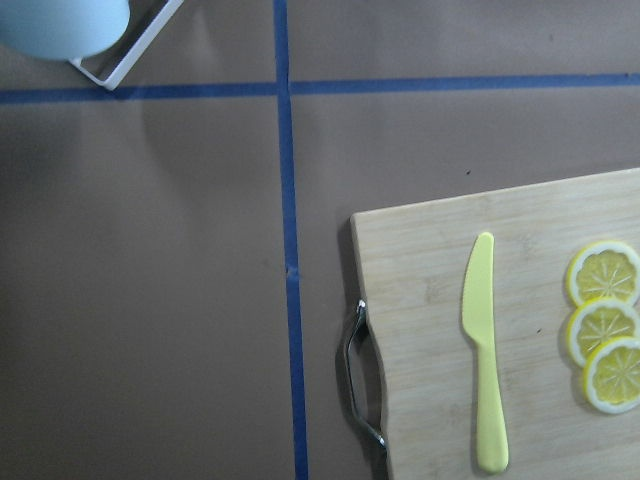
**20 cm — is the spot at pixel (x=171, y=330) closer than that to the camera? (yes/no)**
No.

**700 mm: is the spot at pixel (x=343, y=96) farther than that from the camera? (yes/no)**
No.

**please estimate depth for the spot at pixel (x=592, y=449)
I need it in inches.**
Roughly 13.6 in.

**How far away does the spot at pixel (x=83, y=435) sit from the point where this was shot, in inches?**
Roughly 12.9 in.

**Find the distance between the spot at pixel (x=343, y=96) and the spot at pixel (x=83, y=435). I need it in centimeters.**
Roughly 30.7 cm.

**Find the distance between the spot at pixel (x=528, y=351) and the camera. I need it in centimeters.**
Roughly 34.1 cm.

